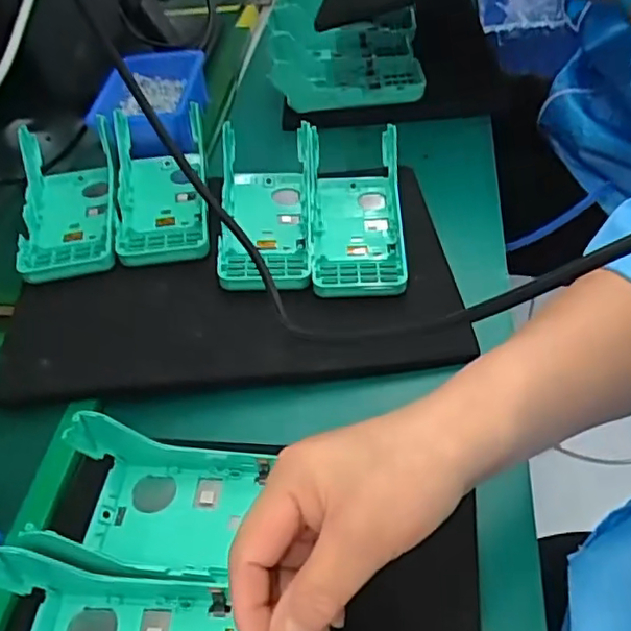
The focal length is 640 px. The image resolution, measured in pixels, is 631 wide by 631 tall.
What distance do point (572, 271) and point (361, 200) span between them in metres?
0.394

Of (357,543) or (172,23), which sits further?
(172,23)

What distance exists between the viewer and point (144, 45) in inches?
29.37

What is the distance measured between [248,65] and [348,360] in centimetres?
44.0

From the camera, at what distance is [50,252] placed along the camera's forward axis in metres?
0.534

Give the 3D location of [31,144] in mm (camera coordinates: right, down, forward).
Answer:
(-262, -158, 596)

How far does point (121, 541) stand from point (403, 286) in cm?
26.2

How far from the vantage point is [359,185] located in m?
0.591

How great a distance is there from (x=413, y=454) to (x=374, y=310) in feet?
0.807

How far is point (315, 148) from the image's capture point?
1.912 feet

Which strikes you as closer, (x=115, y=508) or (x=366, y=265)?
(x=115, y=508)

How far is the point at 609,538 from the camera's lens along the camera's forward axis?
1.160 ft

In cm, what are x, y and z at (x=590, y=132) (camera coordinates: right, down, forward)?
(34.7, -23.0, 79.9)

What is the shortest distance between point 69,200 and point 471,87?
59.5cm

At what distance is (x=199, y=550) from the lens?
366 millimetres

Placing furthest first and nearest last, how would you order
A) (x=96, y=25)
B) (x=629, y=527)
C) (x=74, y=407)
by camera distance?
(x=96, y=25)
(x=74, y=407)
(x=629, y=527)

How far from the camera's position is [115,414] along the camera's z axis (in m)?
0.446

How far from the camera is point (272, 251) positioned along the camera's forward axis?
0.530 meters

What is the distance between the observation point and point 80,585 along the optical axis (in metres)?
0.352

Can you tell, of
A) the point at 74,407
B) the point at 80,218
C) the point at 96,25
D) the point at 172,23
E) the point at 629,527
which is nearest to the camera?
the point at 629,527

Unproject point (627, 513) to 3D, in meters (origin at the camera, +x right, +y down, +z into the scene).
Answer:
(0.180, 0.114, 0.363)

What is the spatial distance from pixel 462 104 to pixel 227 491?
2.359 feet

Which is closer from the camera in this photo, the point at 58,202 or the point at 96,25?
the point at 58,202
